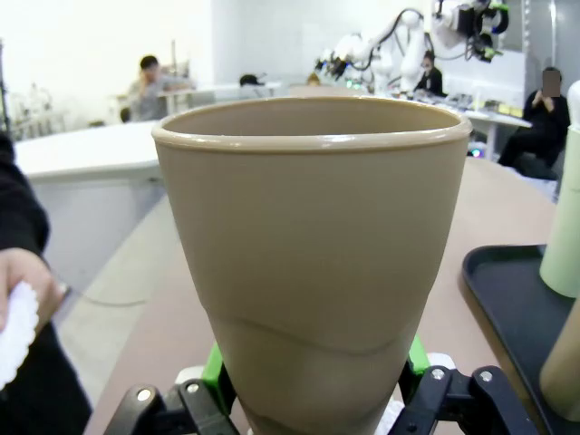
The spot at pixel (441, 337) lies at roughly 9in from the camera.
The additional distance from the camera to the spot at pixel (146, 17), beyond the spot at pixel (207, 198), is 129in.
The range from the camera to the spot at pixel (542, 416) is 5in.
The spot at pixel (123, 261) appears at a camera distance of 69in.
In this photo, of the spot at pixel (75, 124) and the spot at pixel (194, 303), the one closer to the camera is the spot at pixel (194, 303).
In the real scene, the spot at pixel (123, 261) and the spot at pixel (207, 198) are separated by 77in, point to point.
